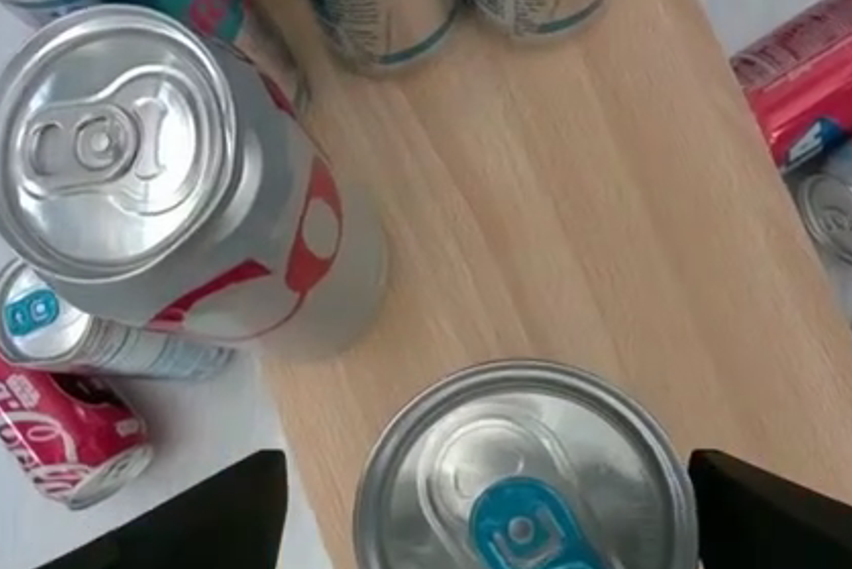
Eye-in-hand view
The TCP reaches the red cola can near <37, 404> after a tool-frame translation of 21.3 cm to the left, 8.5 cm down and 22.1 cm forward.
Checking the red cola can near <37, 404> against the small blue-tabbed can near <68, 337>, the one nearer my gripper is the small blue-tabbed can.
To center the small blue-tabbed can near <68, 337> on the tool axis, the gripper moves 15.6 cm to the left and 2.8 cm down.
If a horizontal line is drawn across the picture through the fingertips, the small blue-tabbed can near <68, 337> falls above it.
